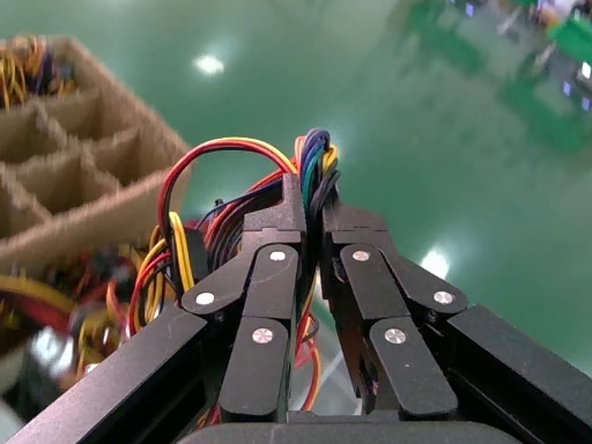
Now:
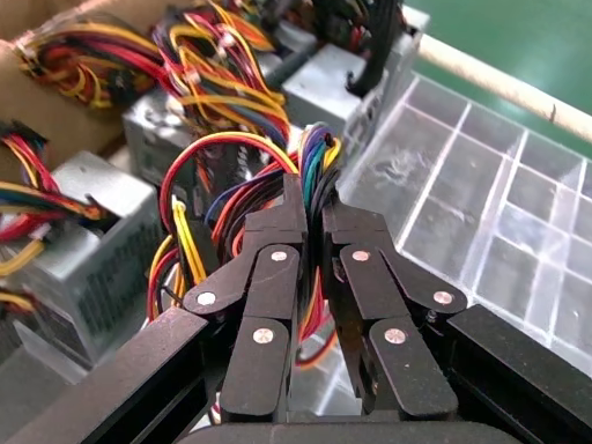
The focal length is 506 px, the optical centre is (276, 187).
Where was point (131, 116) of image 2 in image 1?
[32, 342]
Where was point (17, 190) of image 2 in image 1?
out of view
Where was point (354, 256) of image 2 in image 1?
on the gripper
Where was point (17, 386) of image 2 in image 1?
out of view
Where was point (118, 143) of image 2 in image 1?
[19, 338]
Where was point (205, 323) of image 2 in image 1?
on the gripper
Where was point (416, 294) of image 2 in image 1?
on the gripper
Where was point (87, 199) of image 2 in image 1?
out of view
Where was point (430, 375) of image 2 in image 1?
on the gripper
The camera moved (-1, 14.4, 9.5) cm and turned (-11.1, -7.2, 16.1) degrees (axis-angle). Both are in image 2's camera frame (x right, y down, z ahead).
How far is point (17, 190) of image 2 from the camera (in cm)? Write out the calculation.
Match in image 1: out of view, so can't triangulate
Depth ~ 26.6 cm
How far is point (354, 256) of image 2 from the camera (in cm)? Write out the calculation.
Match in image 1: it moves with the camera, so can't triangulate
Depth ~ 11.5 cm
